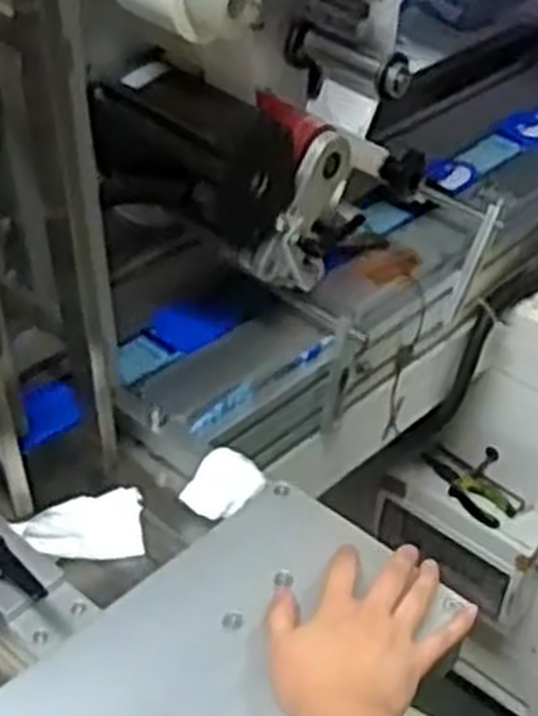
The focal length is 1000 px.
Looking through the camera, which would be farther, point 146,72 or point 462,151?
point 462,151

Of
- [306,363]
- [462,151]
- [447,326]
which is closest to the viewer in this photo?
[306,363]

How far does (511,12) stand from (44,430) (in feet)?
3.743

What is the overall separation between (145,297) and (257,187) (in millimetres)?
266

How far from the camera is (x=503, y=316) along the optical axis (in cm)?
118.1

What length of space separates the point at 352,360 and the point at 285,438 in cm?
10.1

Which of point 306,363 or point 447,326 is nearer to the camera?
point 306,363

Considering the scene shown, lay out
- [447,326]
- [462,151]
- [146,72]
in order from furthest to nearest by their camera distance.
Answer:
[462,151], [447,326], [146,72]

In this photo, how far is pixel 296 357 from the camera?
3.128ft

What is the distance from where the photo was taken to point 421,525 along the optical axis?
4.398ft

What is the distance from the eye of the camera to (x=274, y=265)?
0.911m

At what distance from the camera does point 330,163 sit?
89.8cm

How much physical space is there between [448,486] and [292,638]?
733mm

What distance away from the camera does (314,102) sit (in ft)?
3.456

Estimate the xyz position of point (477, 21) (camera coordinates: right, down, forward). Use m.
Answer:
(0.330, -0.518, 1.649)

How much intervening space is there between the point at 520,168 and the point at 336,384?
1.468 ft

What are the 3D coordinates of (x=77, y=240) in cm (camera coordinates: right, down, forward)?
(-12.9, -7.7, 71.3)

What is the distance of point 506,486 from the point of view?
4.258ft

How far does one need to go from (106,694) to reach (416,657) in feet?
0.640

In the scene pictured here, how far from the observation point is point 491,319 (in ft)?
3.783

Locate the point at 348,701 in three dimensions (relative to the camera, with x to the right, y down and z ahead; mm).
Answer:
(45, 193, 541)

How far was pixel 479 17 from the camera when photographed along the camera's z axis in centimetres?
165.6
